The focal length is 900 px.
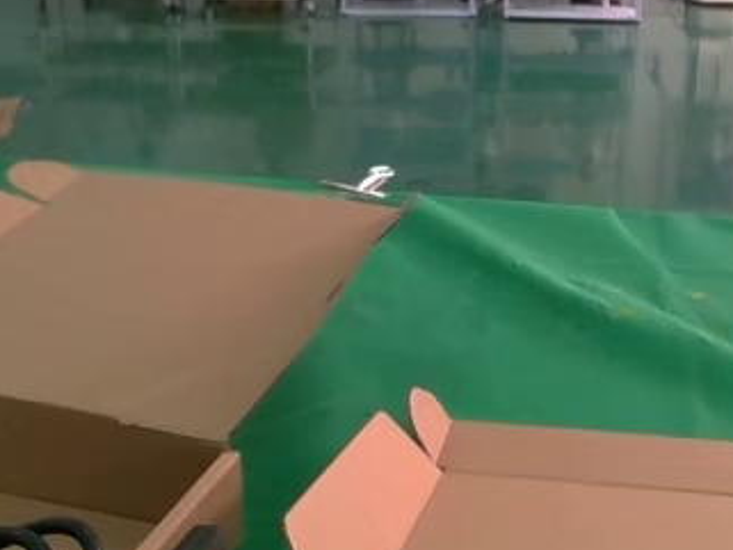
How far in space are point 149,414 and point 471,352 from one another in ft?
0.76

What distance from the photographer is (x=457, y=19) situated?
5.09 m

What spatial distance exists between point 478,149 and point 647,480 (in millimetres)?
2660

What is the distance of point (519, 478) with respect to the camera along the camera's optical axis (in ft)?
1.55

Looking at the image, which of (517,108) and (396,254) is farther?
(517,108)

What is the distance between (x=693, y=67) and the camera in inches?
157.30

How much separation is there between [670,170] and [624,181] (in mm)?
219

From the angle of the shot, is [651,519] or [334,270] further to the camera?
[334,270]

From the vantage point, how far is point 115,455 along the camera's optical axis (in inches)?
17.88

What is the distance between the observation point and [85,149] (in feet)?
10.24

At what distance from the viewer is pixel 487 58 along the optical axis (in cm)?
428.3

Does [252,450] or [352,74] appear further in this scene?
[352,74]

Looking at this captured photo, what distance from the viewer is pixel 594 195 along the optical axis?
266.0 cm

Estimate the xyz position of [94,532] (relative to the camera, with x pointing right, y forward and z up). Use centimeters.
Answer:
(-11.3, 41.5, -10.8)

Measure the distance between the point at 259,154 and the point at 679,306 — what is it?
2508 millimetres

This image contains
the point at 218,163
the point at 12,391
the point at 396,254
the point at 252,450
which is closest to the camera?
the point at 12,391

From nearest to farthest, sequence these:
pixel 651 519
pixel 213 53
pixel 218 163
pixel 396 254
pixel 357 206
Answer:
pixel 651 519 < pixel 357 206 < pixel 396 254 < pixel 218 163 < pixel 213 53

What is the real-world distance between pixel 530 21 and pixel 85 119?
2.63 m

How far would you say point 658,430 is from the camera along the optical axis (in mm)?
512

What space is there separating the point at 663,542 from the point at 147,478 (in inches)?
9.52

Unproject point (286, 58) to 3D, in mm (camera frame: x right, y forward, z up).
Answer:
(-375, 4311, 1039)

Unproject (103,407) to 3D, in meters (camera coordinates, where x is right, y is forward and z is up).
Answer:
(-0.122, 0.457, -0.061)

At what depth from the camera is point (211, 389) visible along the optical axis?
462mm
